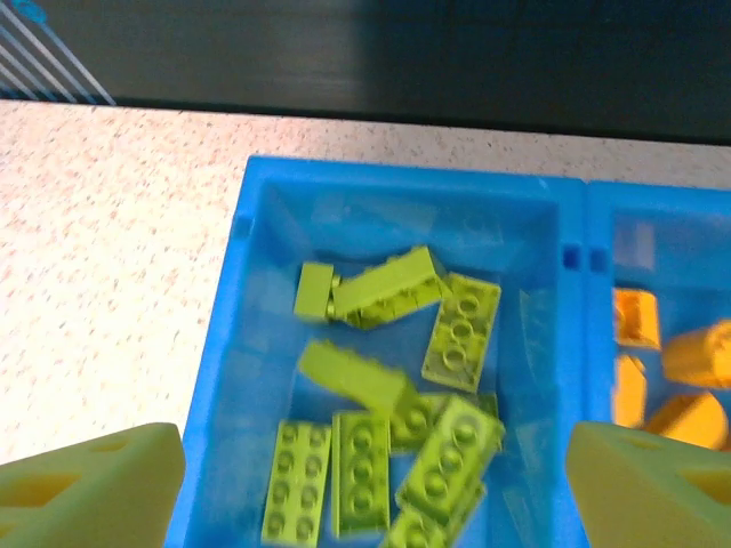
[request] Which is the more distant of pixel (x=235, y=264) and pixel (x=591, y=88)?
[reply] pixel (x=591, y=88)
[request] From the camera, how far is pixel (x=290, y=62)?
[reply] Its depth is about 0.308 m.
[request] Along the viewing direction, how far away is pixel (x=515, y=120)?
[reply] I'd estimate 0.325 m.
[request] depth from camera for pixel (x=512, y=436)
[reply] 0.229 m, roughly.
[request] Tell me the distance between the camera and pixel (x=691, y=466).
[reply] Looks like 0.070 m.
[request] What depth does the camera see pixel (x=240, y=247) at?
[reply] About 0.199 m.
[request] Between pixel (x=591, y=88) and pixel (x=290, y=62), how far is it?
[reply] About 0.202 m apart.
[request] Distance of pixel (x=515, y=120) relative to pixel (x=512, y=436)?
[reply] Approximately 0.222 m.
